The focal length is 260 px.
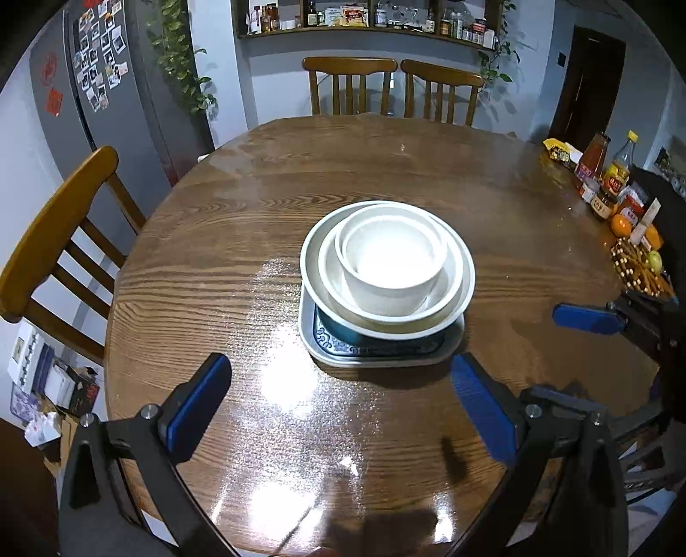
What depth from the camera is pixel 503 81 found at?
98.7cm

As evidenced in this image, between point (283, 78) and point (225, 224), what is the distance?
127.5 centimetres

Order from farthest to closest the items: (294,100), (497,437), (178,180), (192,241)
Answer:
(294,100)
(178,180)
(192,241)
(497,437)

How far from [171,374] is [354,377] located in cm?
17.9

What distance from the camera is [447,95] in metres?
1.037

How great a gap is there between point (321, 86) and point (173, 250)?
1.249 meters

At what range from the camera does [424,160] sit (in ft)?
1.481

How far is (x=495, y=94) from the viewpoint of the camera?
3.528ft

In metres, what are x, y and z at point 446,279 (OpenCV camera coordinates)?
(0.080, -0.001, 0.196)

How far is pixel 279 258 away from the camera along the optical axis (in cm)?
29.6

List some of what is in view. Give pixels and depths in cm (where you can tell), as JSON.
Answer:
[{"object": "grey fridge", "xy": [107, 99]}, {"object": "small white bowl", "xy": [390, 266], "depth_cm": 20.2}, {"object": "wide white bowl", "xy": [458, 274], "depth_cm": 19.0}, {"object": "square blue-patterned plate", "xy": [377, 349], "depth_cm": 22.1}, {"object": "round wooden table", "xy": [240, 205], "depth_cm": 36.0}]

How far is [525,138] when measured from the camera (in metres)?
1.269

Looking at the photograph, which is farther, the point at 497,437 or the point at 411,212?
the point at 411,212

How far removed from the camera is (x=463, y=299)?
0.599 ft

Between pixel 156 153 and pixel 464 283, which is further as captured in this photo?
pixel 156 153

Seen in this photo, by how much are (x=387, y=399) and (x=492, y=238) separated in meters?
0.260

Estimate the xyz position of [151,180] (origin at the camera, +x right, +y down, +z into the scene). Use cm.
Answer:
(-90.5, -46.8, 91.7)

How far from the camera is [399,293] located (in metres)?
0.169
